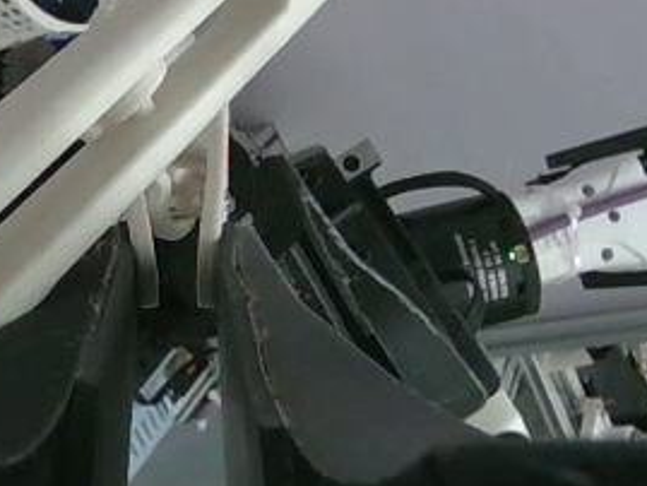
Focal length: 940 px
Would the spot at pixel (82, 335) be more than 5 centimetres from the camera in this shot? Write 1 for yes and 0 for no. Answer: 1
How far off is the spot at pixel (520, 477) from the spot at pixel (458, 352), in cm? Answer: ~28.8 centimetres
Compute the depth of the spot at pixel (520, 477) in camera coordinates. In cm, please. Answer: ~3.5 centimetres
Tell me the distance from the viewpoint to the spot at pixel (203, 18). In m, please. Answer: ~0.124 metres
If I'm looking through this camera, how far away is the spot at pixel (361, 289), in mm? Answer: ~286 millimetres
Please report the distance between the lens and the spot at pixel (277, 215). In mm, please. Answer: ~252 millimetres
